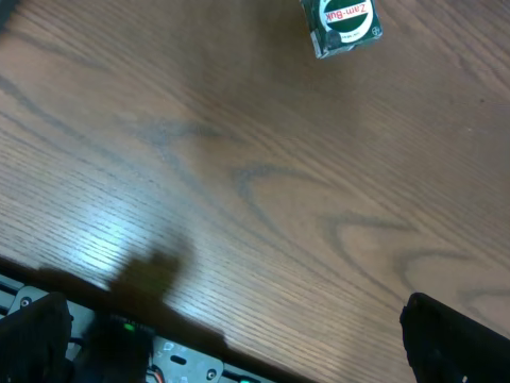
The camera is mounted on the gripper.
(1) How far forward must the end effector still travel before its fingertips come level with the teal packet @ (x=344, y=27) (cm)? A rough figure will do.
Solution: 29 centimeters
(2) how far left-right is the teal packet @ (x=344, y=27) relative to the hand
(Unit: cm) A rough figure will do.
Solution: 11 centimeters to the right
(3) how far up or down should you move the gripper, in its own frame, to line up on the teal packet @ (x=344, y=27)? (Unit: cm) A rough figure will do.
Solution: 7 centimeters up
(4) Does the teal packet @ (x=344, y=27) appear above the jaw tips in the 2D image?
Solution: yes
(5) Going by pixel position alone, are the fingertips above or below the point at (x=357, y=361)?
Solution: above
